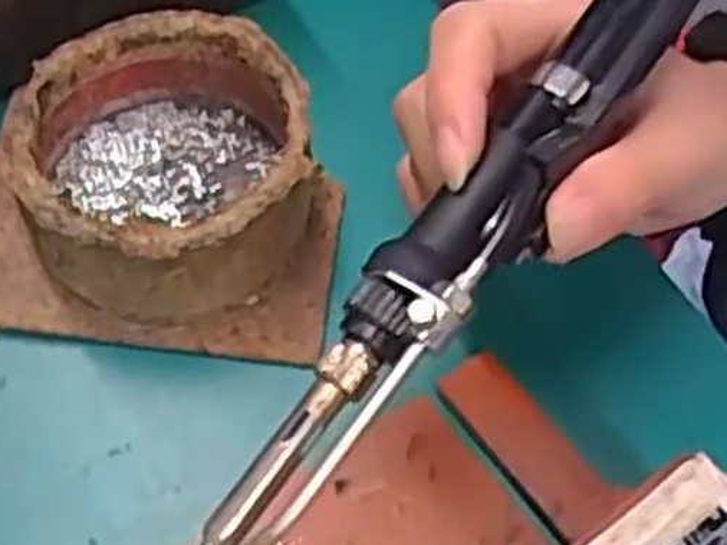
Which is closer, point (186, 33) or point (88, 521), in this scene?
point (88, 521)

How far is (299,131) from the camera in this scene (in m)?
0.308

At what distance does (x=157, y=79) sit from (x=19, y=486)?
0.131 meters

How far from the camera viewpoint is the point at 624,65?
258 mm

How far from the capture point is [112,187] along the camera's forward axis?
12.67 inches

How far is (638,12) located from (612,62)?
0.016 m

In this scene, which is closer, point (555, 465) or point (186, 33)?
point (555, 465)

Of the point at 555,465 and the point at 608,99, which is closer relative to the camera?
the point at 608,99

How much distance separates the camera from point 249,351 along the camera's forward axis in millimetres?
305

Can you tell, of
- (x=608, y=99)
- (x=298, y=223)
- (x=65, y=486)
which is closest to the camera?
(x=608, y=99)

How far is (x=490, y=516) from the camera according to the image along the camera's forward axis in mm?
279

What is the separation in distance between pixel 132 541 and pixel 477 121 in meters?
0.137

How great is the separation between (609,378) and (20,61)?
0.673 ft

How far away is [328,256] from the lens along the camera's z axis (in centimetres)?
32.3

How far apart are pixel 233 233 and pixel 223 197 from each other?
52 millimetres

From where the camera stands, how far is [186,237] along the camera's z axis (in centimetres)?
27.7

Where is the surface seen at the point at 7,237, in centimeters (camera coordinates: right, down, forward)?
(-10.5, -1.0, 31.8)

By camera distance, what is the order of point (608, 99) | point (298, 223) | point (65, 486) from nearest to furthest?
point (608, 99) → point (65, 486) → point (298, 223)

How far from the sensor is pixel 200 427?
29.6 centimetres

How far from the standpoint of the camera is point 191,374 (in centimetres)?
30.3

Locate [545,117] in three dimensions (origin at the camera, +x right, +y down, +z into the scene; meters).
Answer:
(0.043, -0.037, 0.256)

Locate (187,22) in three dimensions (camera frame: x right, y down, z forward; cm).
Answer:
(-5.1, -7.3, 31.6)
